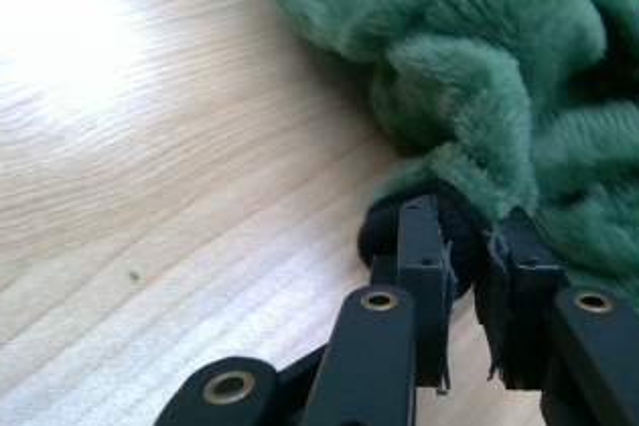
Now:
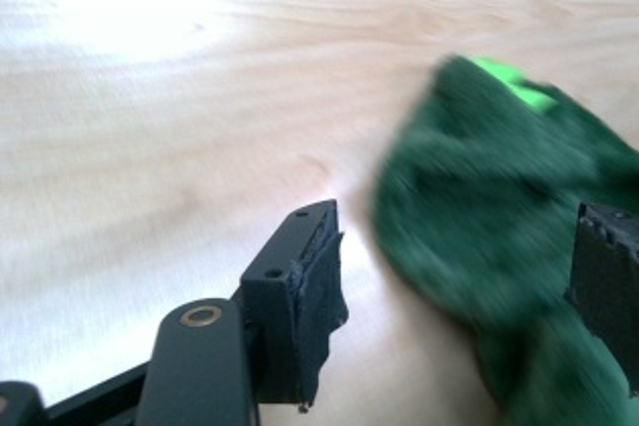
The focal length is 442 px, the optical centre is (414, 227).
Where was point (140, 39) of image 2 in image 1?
out of view
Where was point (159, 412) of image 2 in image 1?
on the gripper
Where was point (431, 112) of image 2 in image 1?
out of view
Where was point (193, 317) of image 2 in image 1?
on the gripper
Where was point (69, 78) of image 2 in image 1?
out of view
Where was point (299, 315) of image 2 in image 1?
on the gripper
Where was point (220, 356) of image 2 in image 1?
on the gripper
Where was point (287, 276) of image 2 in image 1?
on the gripper
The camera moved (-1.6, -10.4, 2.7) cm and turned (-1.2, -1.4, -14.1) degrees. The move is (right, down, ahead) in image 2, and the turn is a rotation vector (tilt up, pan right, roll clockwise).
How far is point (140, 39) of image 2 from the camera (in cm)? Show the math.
In image 1: out of view, so can't triangulate
Depth ≈ 13.9 cm
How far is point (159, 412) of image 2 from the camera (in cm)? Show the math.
In image 1: it moves with the camera, so can't triangulate
Depth ≈ 4.9 cm
